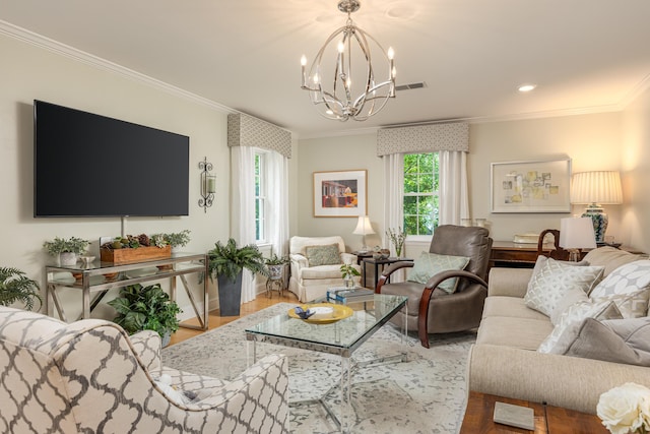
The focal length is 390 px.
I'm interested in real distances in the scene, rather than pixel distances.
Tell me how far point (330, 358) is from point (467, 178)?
3.35 m

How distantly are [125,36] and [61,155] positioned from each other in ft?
3.27

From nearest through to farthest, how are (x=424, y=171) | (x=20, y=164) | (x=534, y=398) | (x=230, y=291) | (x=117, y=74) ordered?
(x=534, y=398) → (x=20, y=164) → (x=117, y=74) → (x=230, y=291) → (x=424, y=171)

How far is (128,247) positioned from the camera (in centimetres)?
321

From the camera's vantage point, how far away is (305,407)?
7.47 feet

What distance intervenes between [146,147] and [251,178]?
5.08ft

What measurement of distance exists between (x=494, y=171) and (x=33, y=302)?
5.06m

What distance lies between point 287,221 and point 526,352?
471cm

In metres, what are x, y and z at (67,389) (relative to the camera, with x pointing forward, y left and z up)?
(0.77, 0.51, -0.34)

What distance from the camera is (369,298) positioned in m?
2.95

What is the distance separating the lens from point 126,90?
138 inches

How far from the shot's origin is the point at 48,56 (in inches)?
115

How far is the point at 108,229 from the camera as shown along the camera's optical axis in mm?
3387

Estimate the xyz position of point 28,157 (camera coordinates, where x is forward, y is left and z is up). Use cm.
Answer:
(282, 214, 43)

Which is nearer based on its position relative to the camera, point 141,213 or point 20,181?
point 20,181

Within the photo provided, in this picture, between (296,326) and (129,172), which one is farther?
(129,172)

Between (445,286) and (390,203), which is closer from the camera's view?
(445,286)

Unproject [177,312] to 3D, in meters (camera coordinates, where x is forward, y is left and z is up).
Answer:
(3.44, 1.30, -0.84)

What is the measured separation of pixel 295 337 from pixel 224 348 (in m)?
1.42

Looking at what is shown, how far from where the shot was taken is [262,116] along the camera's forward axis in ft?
16.7

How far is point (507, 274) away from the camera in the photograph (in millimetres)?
3299

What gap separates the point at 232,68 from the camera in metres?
3.43

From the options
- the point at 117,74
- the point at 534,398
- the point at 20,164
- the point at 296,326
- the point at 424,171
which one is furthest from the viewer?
the point at 424,171
